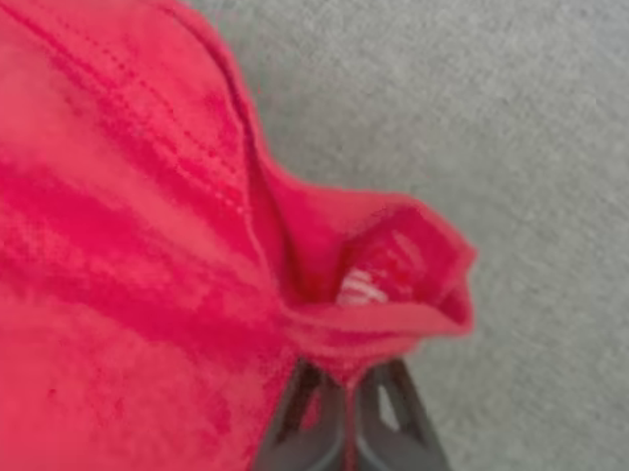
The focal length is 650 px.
pixel (33,284) distance from lens: 0.153 m
3D dist pixel (508,119) to pixel (33,284): 0.126 m
pixel (477,145) camera distance: 0.171 m
depth excess of pixel (619,79) over pixel (90,437): 0.031 m
viewer distance to pixel (508,119): 0.173 m
pixel (0,281) to pixel (179,399) dist: 0.050 m
depth reading for pixel (0,281): 0.153 m
